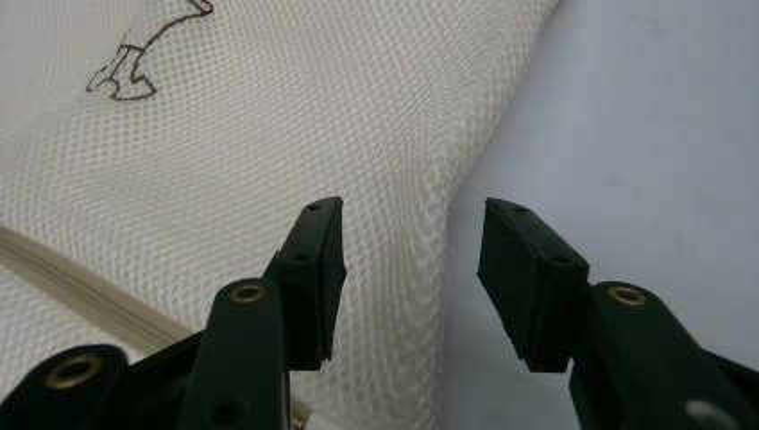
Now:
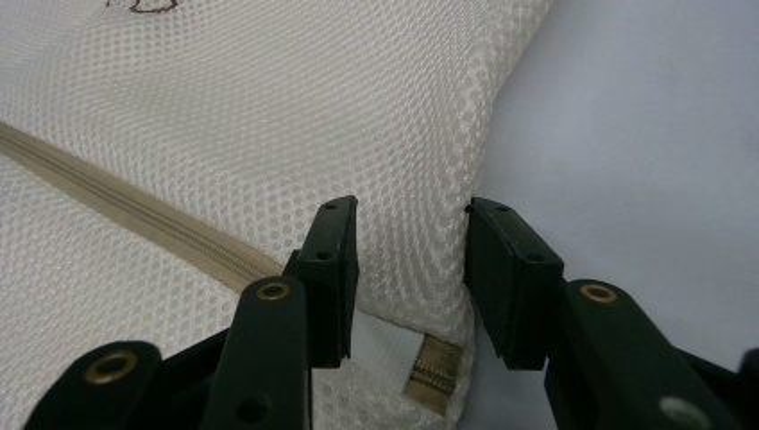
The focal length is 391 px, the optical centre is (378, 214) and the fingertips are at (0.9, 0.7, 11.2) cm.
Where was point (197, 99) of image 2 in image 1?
[174, 190]
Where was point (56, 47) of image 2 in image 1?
[34, 135]
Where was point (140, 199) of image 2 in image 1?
[111, 295]
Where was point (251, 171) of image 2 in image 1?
[222, 270]
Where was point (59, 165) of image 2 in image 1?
[30, 258]
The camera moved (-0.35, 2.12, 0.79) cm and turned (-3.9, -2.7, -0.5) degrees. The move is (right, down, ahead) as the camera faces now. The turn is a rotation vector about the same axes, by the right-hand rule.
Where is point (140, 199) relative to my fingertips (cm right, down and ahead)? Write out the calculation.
Same point in image 1: (111, 295)
Lens distortion: small
With the camera's turn undone = (111, 295) rotated by (3.9, 2.7, 0.5) degrees = (139, 263)
Shift in y = 263 - 199 = 64 px
Pixels from centre = 263 - 214 = 49 px
Depth = (focal length * move down - pixels from centre * move ahead) / shift = (391 * 2.12 - 49 * 0.79) / 64 = (828.92 - 38.71) / 64 = 790.21 / 64 = 12.3 cm
Right of the camera = (x - centre x) * depth / focal length = (140 - 378) * 12.3 / 391 = -7.5 cm
Down from the camera = (y - centre y) * depth / focal length = (199 - 214) * 12.3 / 391 = -0.5 cm
Offset = (right, down, depth) - fingertips = (-7.5, -0.5, 12.3) - (0.9, 0.7, 11.2) = (-8.4, -1.2, 1.1) cm
Would closing now pinch that exact spot? no
